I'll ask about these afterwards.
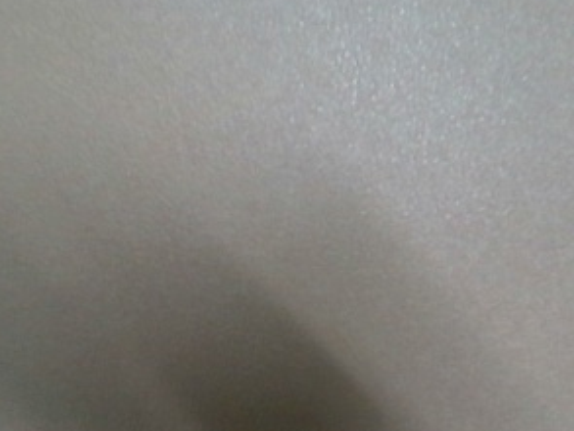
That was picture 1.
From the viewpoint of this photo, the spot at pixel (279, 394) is 148 millimetres away.
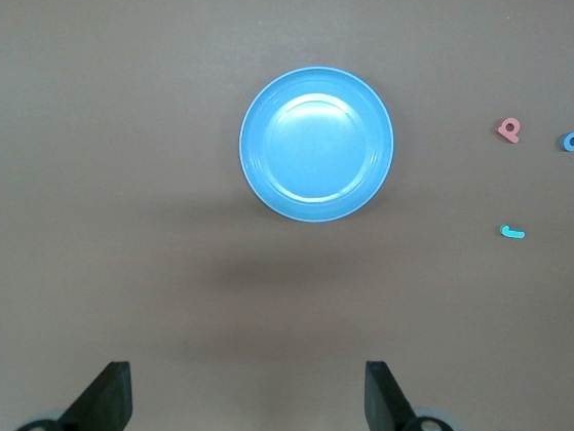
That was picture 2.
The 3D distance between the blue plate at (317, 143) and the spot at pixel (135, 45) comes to 267 millimetres.
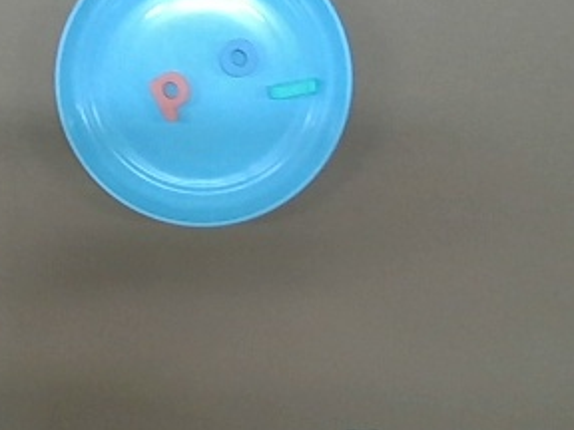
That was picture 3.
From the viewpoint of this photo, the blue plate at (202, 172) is 541 millimetres away.
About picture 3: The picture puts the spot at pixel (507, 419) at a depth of 638 millimetres.
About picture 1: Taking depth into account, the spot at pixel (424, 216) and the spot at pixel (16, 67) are 81 millimetres apart.
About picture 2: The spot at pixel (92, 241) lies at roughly 562 millimetres from the camera.
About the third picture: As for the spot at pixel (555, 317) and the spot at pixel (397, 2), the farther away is the spot at pixel (555, 317).
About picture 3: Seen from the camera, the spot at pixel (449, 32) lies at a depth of 546 millimetres.
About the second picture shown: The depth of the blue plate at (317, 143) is 530 millimetres.
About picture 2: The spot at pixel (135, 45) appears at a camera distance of 505 millimetres.
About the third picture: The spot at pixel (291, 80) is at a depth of 532 millimetres.
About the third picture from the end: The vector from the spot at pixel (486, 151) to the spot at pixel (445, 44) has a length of 21 millimetres.
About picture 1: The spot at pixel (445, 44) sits 145 millimetres from the camera.
